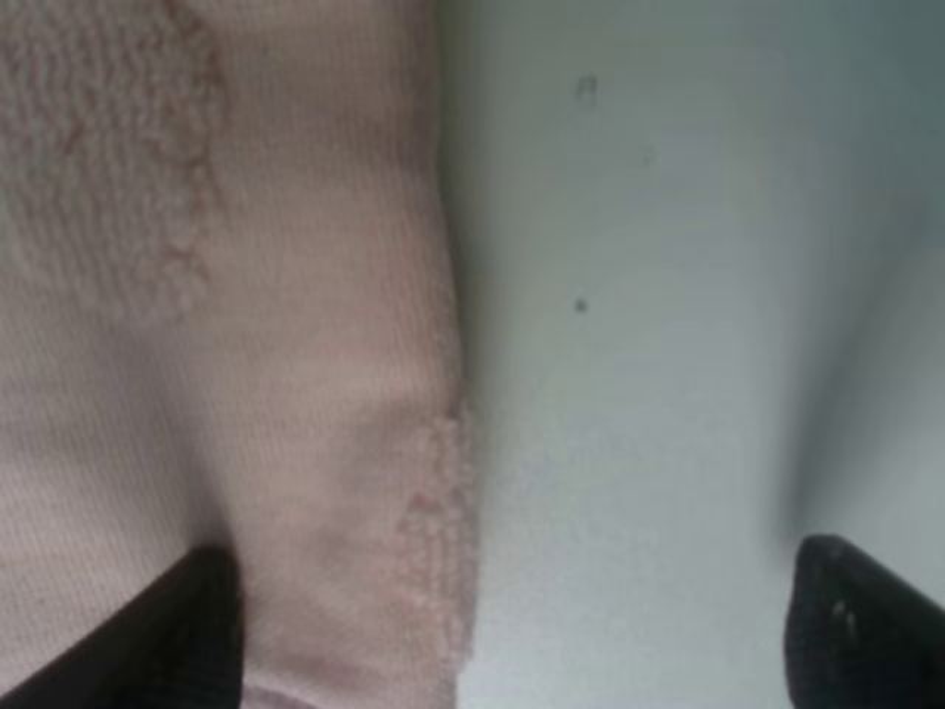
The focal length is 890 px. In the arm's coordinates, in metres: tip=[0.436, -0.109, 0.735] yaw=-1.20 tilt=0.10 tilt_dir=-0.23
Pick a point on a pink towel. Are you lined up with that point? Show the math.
Pink towel: at (231, 353)
Going straight down, the gripper lands at: (502, 561)
Offset right in the image ~ -0.032 m
Offset up in the image ~ 0.037 m
Image right, in the arm's axes = (cos(yaw), sin(yaw)) = (cos(-1.20), sin(-1.20)) = (0.362, -0.932)
Image up, in the arm's axes = (-sin(yaw), cos(yaw)) = (0.932, 0.362)
Move = offset right * image right + offset up * image up = -0.032 * (0.362, -0.932) + 0.037 * (0.932, 0.362) = (0.023, 0.043) m
Target = tip + move = (0.436, -0.109) + (0.023, 0.043) = (0.459, -0.066) m
Length of the move = sqrt(0.023**2 + 0.043**2) = 0.049 m
Lined up (within 0.02 m)? 0.049 >= 0.02, so no
